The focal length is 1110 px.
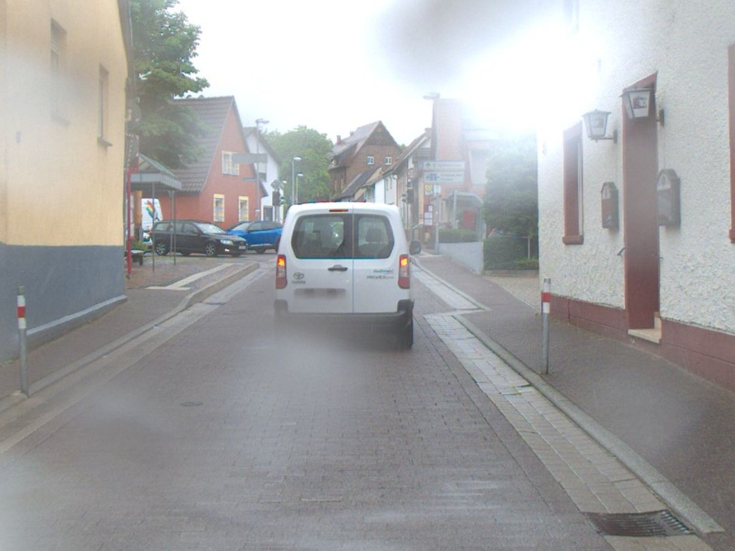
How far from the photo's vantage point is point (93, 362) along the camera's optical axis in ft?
42.4

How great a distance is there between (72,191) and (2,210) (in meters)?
3.33

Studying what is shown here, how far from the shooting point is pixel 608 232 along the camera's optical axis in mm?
13967

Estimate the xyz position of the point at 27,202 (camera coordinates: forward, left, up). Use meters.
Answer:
(13.06, 4.02, 0.82)

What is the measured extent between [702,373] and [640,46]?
392cm

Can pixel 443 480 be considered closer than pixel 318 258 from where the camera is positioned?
Yes

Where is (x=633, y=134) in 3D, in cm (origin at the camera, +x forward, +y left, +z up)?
(1297, -311, 158)

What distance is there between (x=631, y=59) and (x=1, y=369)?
7.85 meters

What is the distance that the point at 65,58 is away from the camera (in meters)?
15.2

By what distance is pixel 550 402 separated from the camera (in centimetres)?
990

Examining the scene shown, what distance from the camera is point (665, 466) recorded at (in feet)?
23.5

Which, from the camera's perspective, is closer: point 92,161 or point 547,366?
point 547,366

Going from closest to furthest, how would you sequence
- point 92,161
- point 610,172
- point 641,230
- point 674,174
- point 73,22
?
point 674,174
point 641,230
point 610,172
point 73,22
point 92,161

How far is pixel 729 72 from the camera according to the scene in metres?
9.58

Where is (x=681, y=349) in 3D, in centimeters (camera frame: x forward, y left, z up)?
(1121, -315, -71)

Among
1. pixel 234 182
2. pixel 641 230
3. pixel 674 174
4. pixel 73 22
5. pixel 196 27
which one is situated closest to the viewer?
pixel 674 174

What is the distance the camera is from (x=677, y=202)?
10.8 metres

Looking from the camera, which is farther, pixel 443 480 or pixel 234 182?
pixel 234 182

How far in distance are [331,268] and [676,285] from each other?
422 cm

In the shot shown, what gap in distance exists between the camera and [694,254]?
10.7 m

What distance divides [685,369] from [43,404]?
20.0ft

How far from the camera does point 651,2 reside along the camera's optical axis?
474 inches

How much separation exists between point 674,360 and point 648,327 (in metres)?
1.60
